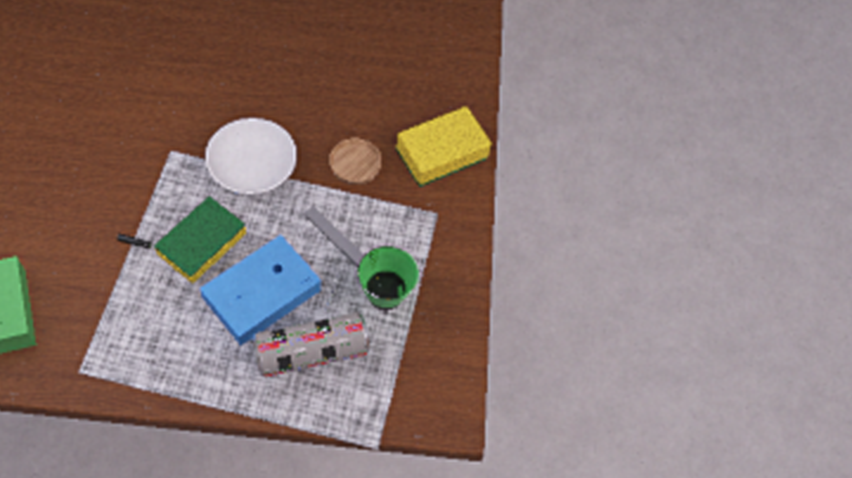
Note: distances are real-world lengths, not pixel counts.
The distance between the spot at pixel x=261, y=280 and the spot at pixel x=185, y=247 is 4 inches.
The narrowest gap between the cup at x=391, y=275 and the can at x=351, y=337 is 1 inch.
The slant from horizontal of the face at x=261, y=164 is 1°.
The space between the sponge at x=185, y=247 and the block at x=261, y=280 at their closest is 1 inch.
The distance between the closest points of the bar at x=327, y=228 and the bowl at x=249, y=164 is 2 inches.
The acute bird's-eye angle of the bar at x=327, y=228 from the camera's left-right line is 46°.
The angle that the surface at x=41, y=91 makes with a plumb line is 90°.
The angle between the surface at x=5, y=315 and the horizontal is 2°.
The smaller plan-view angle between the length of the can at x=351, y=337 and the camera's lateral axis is 16°.
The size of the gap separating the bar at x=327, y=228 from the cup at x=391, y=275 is 1 inch.
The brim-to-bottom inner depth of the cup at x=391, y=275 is 2 inches.
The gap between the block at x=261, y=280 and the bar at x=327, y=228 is 2 inches.
